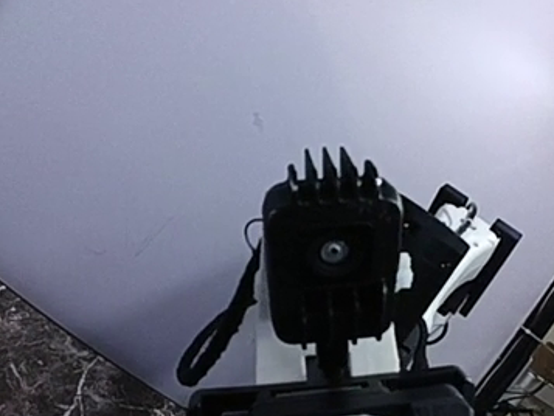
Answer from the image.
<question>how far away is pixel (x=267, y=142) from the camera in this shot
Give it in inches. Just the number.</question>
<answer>29.0</answer>
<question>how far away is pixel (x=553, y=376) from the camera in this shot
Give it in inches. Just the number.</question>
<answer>29.2</answer>
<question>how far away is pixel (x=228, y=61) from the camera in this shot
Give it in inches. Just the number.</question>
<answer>28.7</answer>
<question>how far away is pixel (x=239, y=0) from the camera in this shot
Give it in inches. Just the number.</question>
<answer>28.3</answer>
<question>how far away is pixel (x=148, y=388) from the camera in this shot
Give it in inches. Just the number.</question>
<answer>27.7</answer>
